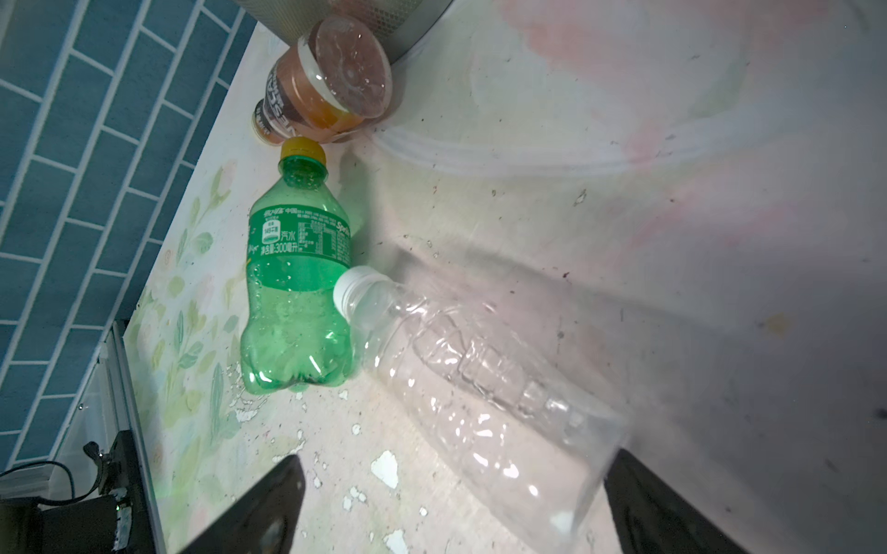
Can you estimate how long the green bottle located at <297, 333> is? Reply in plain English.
The true length of the green bottle located at <297, 333>, not its pixel size, is 15.9 cm.
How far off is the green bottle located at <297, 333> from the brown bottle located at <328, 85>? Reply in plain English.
As the crow flies, the brown bottle located at <328, 85> to the green bottle located at <297, 333> is 13.9 cm.
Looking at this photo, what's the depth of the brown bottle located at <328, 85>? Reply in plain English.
The distance from the camera to the brown bottle located at <328, 85> is 18.8 cm.
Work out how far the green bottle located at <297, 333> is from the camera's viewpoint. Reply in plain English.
The green bottle located at <297, 333> has a depth from the camera of 17.3 cm.
